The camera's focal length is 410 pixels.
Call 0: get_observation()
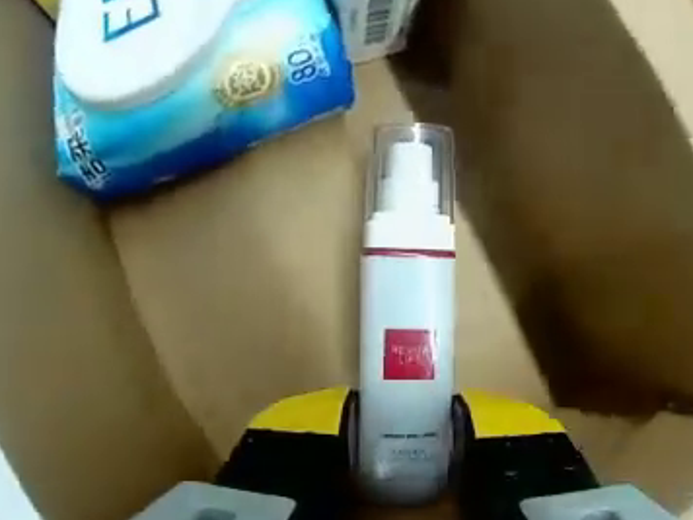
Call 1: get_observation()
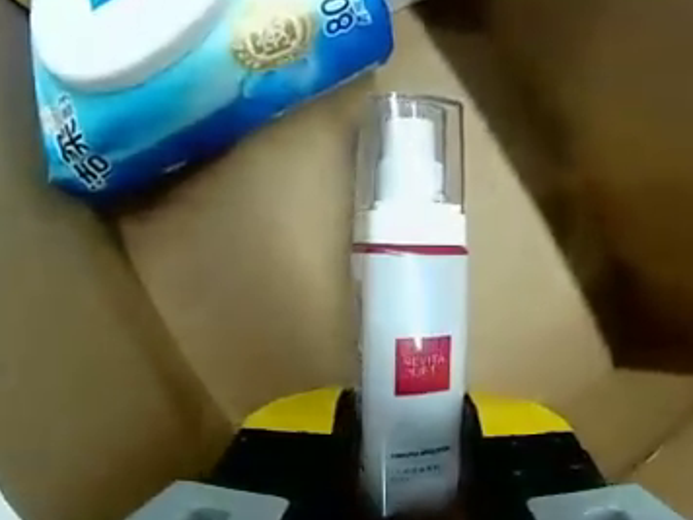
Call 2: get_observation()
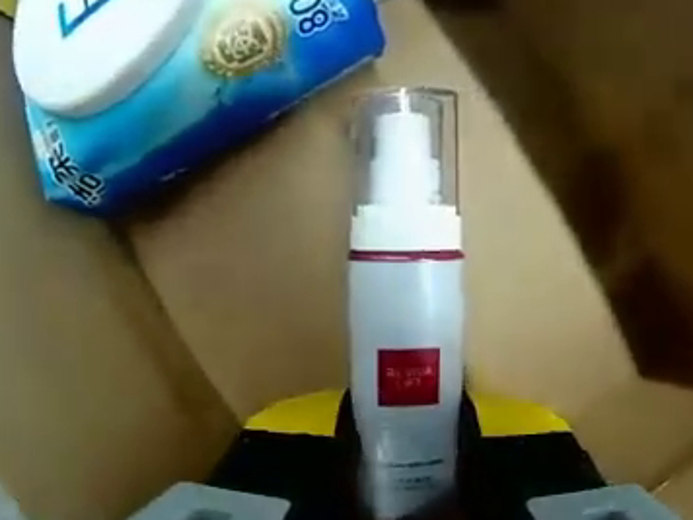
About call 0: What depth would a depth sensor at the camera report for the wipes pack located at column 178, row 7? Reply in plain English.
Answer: The wipes pack located at column 178, row 7 appears at a camera distance of 0.086 meters.
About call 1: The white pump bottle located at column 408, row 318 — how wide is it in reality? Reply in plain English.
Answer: The real-world width of the white pump bottle located at column 408, row 318 is close to 0.028 meters.
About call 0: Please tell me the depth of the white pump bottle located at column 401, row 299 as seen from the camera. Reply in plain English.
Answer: By my estimate, the white pump bottle located at column 401, row 299 is 0.096 meters from the camera.
